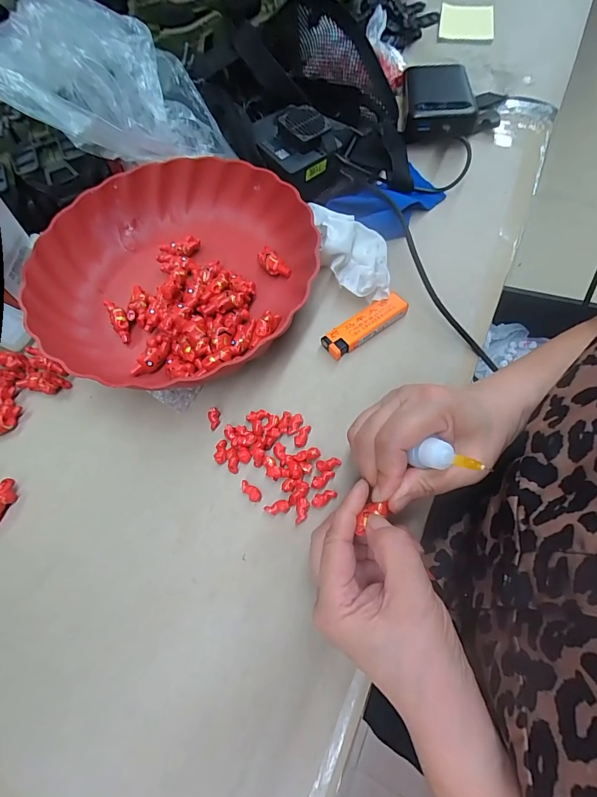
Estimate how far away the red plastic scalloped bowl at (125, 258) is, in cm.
34.1
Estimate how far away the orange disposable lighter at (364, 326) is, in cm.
32.6
